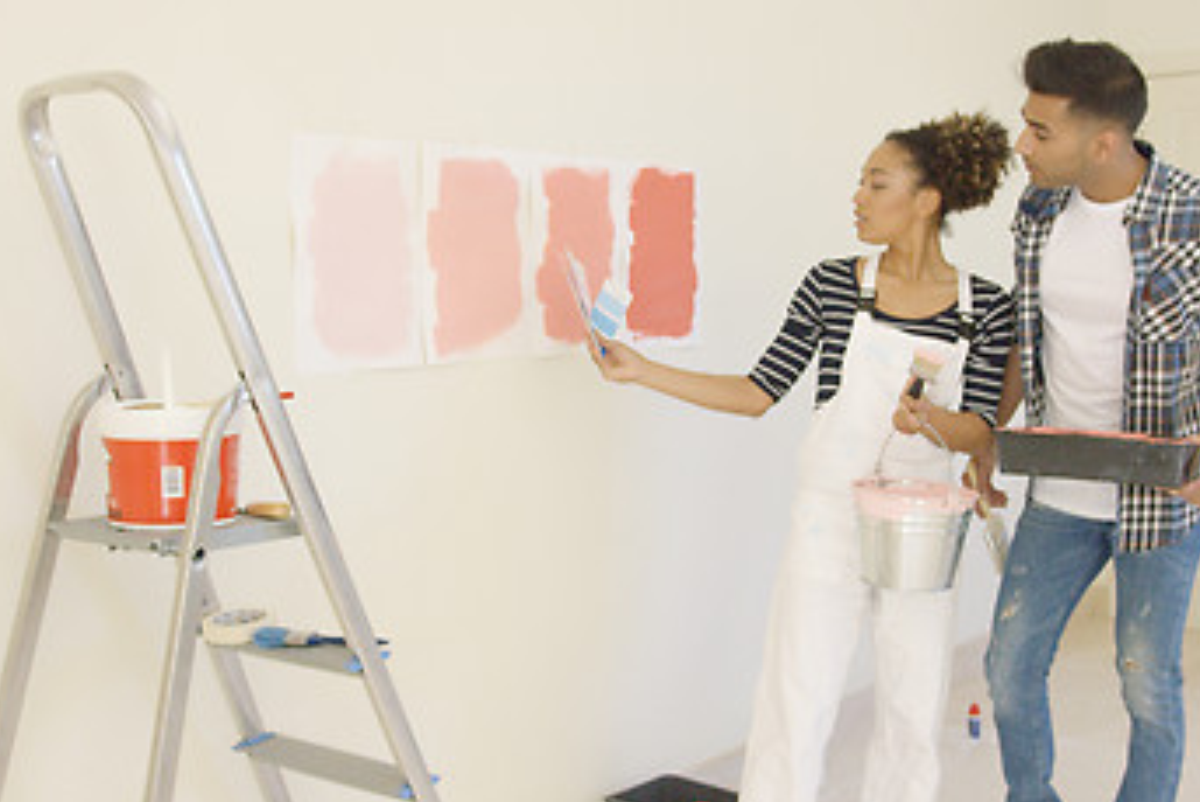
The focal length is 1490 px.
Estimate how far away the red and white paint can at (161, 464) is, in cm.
185.3
